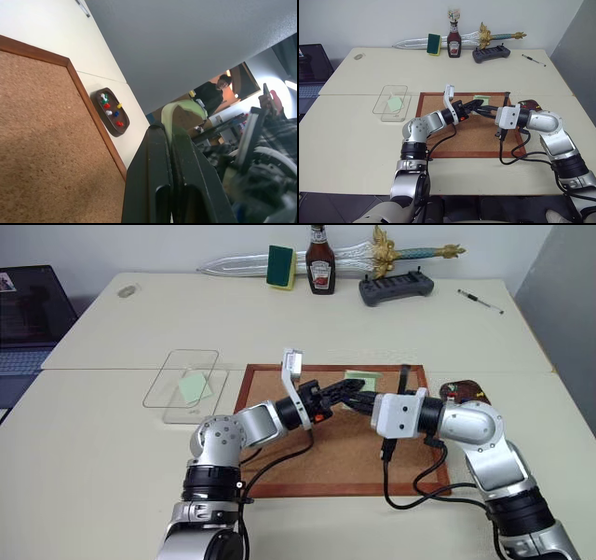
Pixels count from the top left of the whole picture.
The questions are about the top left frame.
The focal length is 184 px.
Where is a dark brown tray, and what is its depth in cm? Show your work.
Position in the image: (121, 132)
Endpoints: (100, 89), (123, 133)
Size in pixels = √((123 − 100)² + (133 − 89)²) = 50 px
True size ≈ 9.0 cm
Depth = focal length × true size ÷ size in pixels = 184 × 9.0 ÷ 50 = 33.1 cm
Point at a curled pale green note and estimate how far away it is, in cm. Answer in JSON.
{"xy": [167, 117], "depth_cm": 9.2}
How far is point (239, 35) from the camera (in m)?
0.820
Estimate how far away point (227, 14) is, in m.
0.754
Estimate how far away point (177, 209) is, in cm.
6.4
